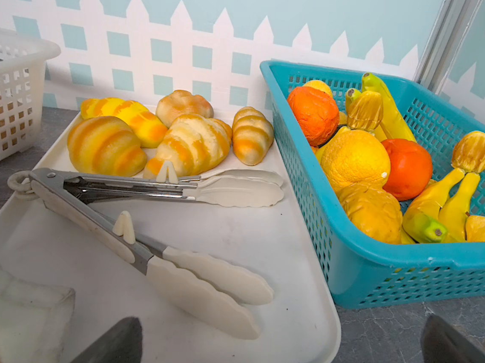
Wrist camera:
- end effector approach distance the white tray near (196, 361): 5.6cm
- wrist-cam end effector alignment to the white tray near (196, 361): 5.5cm left; 10.1cm down
